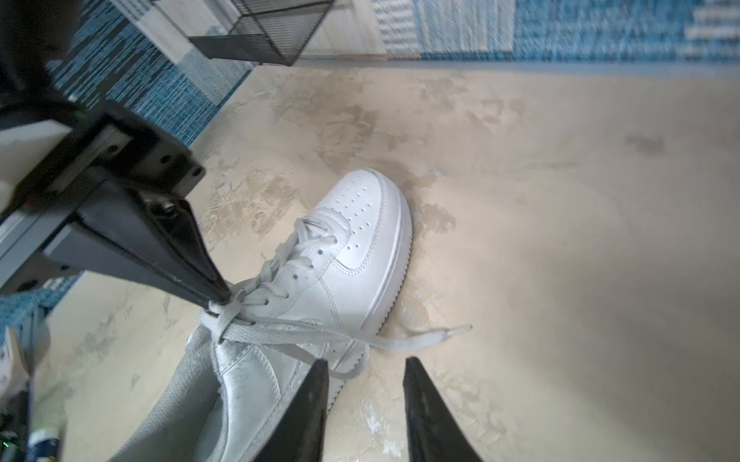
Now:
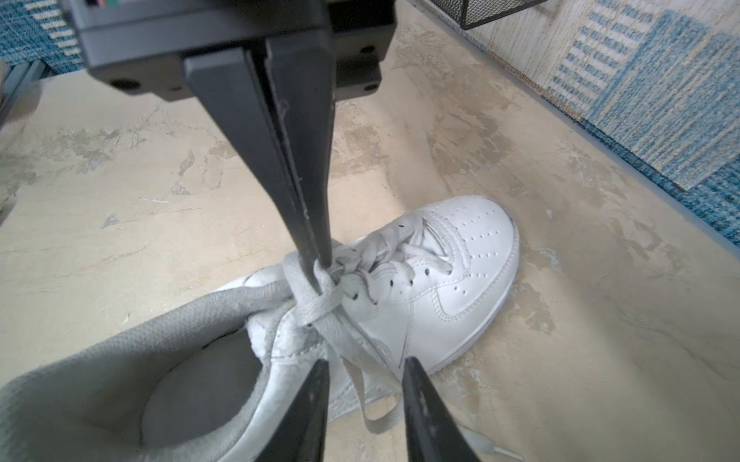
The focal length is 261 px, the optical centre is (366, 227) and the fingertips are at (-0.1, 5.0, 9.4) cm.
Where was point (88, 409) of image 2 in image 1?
out of view
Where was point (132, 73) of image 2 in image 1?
[26, 276]
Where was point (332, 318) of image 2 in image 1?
[234, 326]
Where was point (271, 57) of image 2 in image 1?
[86, 216]
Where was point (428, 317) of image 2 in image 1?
[340, 280]
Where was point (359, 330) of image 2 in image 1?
[280, 322]
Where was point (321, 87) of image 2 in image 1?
[126, 208]
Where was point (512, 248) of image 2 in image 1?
[381, 192]
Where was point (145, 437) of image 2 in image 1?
out of view
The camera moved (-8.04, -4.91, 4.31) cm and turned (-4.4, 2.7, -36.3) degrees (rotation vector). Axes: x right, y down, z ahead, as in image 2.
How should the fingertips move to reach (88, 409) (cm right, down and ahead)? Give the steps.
Match in image 1: out of view, so can't triangulate
Estimated depth ~ 10.7 cm
Right of the camera ~ -11.5 cm
Down from the camera ~ 7.0 cm
Offset = (right, down, depth) - fingertips = (-11.5, 7.0, 10.7) - (-0.1, 5.0, 9.4) = (-11.4, 2.0, 1.3) cm
Between the fingers? no
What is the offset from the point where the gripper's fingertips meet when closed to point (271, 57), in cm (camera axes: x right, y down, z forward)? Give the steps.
Match in image 1: (86, 216)
Lens distortion: small
Without the rotation = (86, 216) rotated by (4.4, -2.7, 36.3) degrees = (123, 14)
Parallax in x = 123 - 271 = -148 px
Pixels from centre = 123 - 366 = -243 px
Depth = (focal length * move right - pixels from centre * move ahead) / parallax = (261 * (-8.04) - (-243) * 4.31) / (-148) = (-2098.44 - (-1047.33)) / (-148) = -1051.11 / (-148) = 7.1 cm
Right of the camera ~ -2.6 cm
Down from the camera ~ -4.3 cm
Offset = (right, down, depth) - fingertips = (-2.6, -4.3, 7.1) - (-0.1, 5.0, 9.4) = (-2.5, -9.3, -2.3) cm
Between the fingers? no
